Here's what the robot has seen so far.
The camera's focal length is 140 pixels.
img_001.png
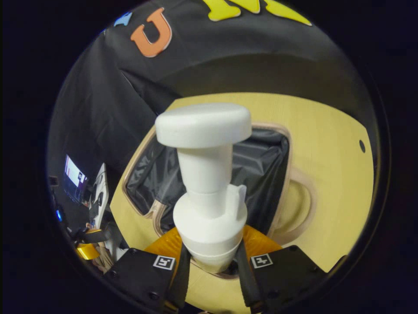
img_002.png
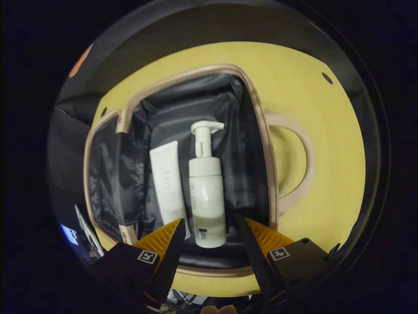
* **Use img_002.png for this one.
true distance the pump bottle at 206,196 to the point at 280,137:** 6 inches.
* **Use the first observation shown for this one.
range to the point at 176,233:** 4 inches.
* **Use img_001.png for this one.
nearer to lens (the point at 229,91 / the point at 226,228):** The point at 226,228.
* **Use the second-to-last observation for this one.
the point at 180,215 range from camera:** 3 inches.
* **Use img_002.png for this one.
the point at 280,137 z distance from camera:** 8 inches.
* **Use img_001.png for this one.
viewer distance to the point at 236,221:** 3 inches.
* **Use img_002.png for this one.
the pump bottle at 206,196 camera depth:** 6 inches.
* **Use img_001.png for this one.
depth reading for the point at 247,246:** 3 inches.
